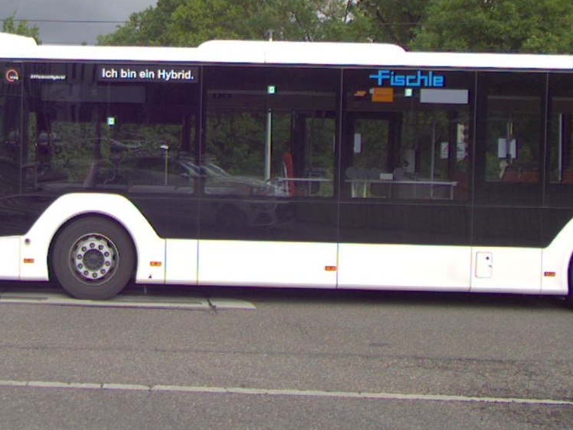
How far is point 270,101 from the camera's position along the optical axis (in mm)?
10862

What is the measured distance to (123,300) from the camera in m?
8.49

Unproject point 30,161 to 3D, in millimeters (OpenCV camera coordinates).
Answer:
(-3511, -701, 9913)

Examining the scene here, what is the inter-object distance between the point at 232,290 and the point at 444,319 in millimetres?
2457

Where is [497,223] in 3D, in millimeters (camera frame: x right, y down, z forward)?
(2341, 73, 9443)

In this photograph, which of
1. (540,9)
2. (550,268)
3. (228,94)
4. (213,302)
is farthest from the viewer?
(540,9)

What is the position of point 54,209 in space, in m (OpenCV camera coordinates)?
(-2.67, -0.05, 8.37)

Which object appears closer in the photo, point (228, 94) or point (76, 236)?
point (76, 236)

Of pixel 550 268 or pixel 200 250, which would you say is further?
pixel 550 268

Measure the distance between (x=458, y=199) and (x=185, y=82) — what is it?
3.39m

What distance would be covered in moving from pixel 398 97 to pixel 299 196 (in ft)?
9.86

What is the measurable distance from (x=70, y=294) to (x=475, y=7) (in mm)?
29954

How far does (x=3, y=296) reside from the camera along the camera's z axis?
824 centimetres

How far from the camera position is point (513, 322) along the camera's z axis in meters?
8.56

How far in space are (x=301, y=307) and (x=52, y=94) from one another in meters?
3.65

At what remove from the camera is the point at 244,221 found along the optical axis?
8.84 meters

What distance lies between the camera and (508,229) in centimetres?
955

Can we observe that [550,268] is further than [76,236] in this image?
Yes

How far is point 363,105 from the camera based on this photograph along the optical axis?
9878 mm

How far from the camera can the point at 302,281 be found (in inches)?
355

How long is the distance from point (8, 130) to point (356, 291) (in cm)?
468

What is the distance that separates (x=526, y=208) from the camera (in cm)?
954

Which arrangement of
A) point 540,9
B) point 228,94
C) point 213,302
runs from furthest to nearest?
point 540,9
point 228,94
point 213,302
